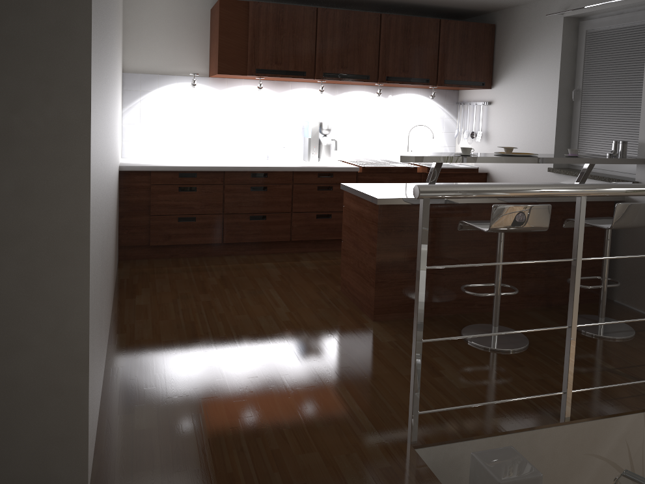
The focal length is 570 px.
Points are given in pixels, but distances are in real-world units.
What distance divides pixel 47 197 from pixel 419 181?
4156mm

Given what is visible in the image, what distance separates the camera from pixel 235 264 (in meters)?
4.85

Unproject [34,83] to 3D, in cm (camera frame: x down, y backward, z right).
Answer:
(-48, -170, -89)

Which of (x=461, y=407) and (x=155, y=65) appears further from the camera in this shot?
(x=155, y=65)

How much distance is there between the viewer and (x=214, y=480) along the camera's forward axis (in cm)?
218

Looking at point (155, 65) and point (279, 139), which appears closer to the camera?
point (155, 65)

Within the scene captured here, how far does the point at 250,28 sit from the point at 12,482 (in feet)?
12.3

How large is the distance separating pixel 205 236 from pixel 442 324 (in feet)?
7.32

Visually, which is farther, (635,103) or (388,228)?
(635,103)

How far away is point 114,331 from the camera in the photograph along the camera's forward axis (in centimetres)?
341

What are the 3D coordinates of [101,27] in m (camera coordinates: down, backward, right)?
(-0.83, -2.13, -0.87)

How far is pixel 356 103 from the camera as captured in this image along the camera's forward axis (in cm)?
577

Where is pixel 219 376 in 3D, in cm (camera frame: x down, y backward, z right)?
(65, -293, -51)

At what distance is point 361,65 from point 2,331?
3.95m

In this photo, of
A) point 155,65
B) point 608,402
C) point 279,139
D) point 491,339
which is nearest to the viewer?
point 608,402

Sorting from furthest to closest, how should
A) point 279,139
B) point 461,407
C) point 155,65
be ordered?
point 279,139 → point 155,65 → point 461,407

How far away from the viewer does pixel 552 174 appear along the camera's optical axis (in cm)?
481

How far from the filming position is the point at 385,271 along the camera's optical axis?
3.68 metres

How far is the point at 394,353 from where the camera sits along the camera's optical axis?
328 centimetres

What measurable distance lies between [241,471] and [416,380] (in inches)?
29.2

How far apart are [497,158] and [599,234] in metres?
1.17

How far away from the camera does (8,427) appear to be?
1925 mm

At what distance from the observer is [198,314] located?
146 inches
